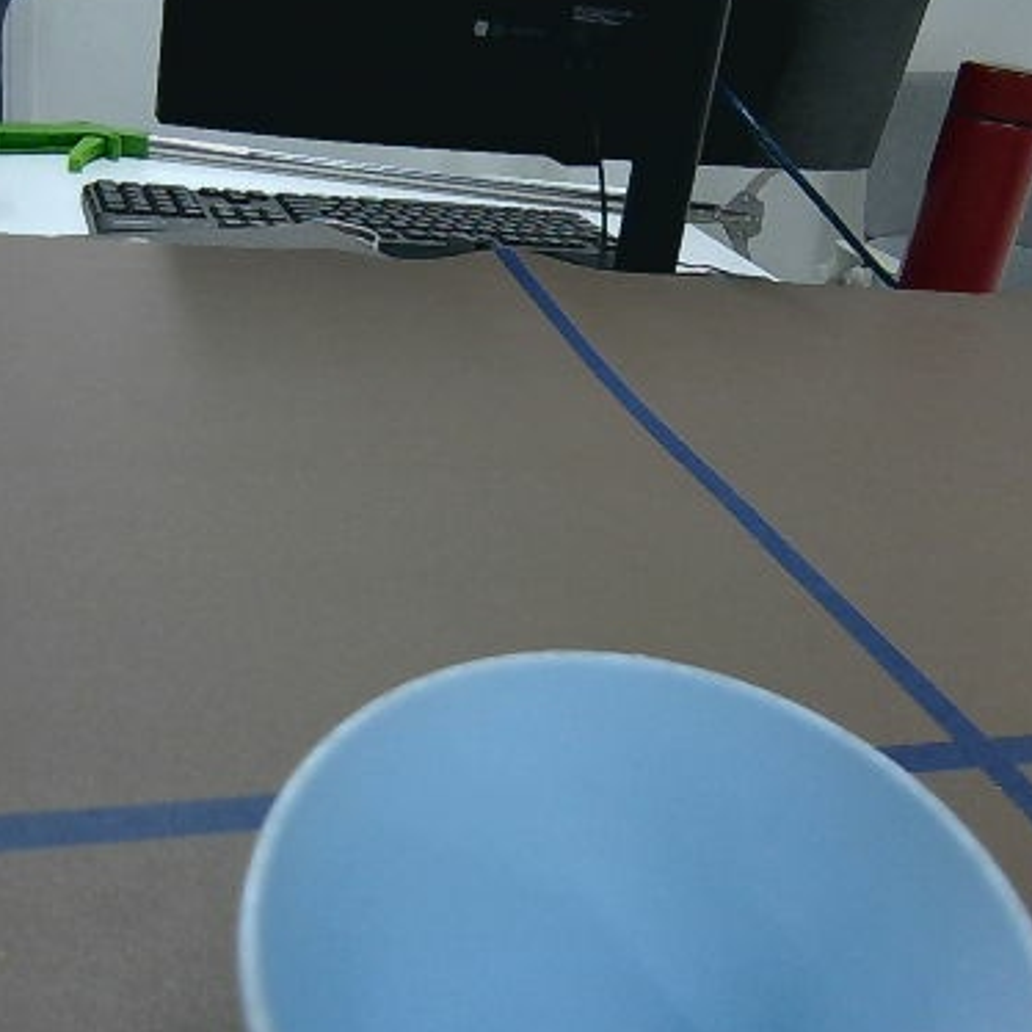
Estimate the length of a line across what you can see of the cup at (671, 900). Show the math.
Actual size ≈ 8.4 cm
Opposite edges: (241, 900), (1019, 900)
Size in the image = 1019 - 241 = 778 px
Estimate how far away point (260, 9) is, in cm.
67.3
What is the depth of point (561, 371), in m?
0.518
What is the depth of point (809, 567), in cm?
39.0
